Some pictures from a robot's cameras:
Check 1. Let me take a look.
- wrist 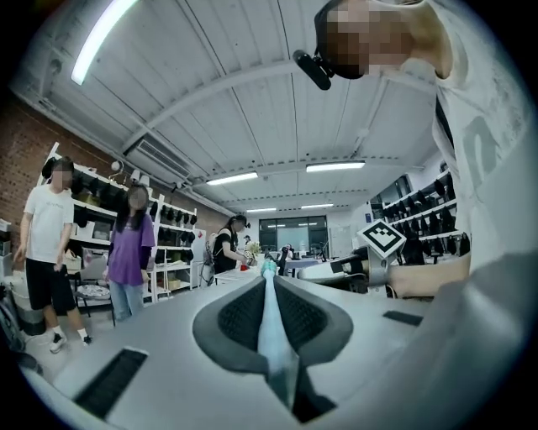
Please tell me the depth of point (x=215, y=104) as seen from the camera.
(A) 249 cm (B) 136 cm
B
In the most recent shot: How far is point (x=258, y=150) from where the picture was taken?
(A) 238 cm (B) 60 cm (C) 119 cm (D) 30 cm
A
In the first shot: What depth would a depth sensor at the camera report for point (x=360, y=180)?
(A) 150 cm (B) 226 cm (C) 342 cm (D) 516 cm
C
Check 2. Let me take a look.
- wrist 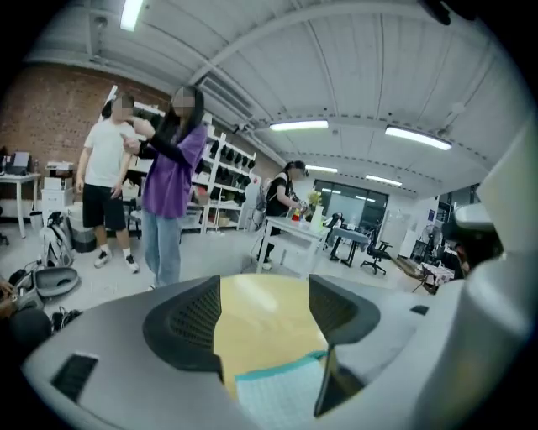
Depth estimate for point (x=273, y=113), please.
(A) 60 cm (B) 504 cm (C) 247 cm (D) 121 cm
C
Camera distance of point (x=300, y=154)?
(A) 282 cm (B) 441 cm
B
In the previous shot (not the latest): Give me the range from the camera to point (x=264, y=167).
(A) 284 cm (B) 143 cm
A
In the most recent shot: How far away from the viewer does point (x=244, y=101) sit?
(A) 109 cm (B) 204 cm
B
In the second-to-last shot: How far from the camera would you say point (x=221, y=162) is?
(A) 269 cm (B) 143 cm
A
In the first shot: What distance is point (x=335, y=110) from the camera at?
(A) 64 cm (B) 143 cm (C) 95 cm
B
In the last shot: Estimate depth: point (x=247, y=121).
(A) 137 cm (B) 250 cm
B
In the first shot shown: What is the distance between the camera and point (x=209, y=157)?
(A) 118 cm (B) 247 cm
B
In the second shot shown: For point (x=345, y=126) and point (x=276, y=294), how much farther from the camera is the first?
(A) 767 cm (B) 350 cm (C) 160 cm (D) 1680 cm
C
